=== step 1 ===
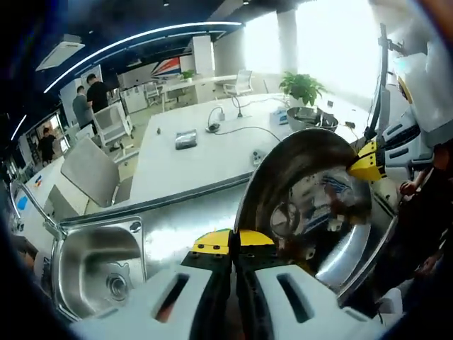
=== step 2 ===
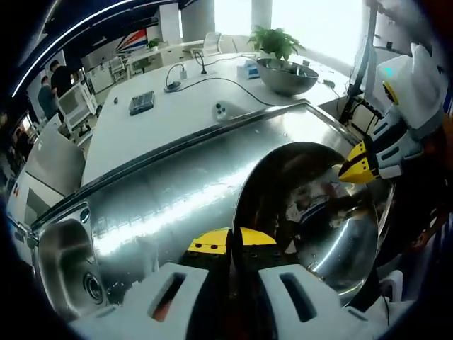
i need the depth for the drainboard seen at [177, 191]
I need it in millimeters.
240 mm
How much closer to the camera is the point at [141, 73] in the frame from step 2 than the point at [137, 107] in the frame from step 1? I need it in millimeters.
1381 mm
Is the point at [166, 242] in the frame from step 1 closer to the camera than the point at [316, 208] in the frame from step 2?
No
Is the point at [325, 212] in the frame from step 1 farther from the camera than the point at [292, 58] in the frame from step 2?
No
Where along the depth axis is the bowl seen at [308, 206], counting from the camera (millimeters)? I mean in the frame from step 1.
144 mm
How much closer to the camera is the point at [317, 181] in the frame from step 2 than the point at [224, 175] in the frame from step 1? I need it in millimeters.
353 mm
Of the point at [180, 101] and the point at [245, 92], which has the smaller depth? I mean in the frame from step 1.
The point at [245, 92]
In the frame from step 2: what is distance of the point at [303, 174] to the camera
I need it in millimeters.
164 mm
